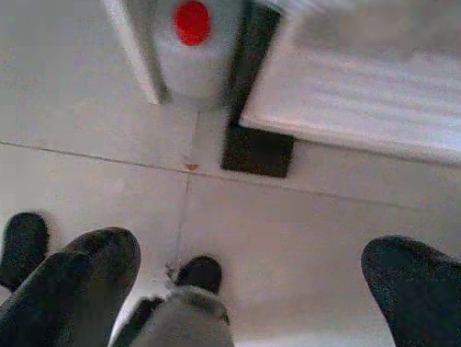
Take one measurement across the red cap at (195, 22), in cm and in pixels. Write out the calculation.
Real span ≈ 4.0 cm
Opposite edges: (173, 22), (210, 22)
Span in pixels = 210 - 173 = 37 px
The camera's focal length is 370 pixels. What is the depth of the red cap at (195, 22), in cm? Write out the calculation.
Depth = focal length × real span / span in pixels = 370 × 4.0 / 37 = 40.0 cm
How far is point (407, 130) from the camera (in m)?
0.536
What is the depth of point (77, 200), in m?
0.621
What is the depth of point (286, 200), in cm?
62.6
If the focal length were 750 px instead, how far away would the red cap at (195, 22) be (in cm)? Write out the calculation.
Depth = focal length × real span / span in pixels = 750 × 4.0 / 37 = 81.1 cm
